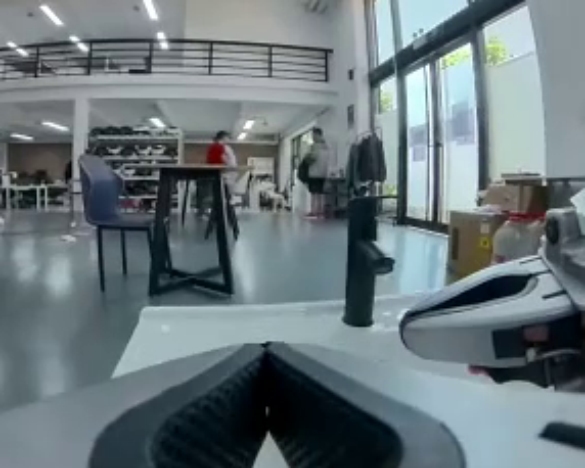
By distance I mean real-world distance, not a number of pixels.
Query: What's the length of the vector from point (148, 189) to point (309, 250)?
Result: 4.14 m
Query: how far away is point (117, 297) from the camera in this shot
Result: 1.59 m
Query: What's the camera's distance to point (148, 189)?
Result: 5.70 m
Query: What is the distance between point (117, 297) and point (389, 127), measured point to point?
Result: 4.61 m
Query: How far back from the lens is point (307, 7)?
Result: 5.53 m
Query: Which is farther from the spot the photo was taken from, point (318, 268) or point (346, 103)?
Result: point (346, 103)
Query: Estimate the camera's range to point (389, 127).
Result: 4.79 m
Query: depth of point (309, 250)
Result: 3.09 m
